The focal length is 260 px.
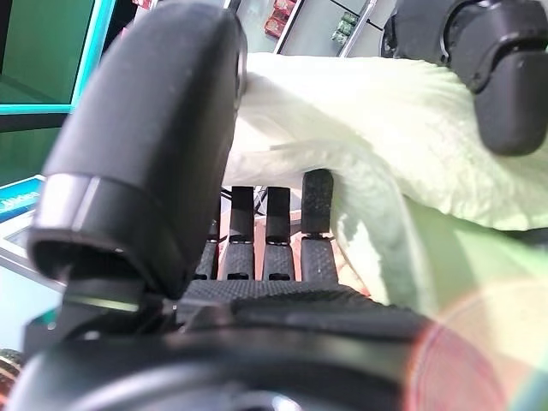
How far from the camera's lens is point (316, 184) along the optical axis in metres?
0.132

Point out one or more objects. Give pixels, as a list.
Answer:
- cabbage (386, 128)
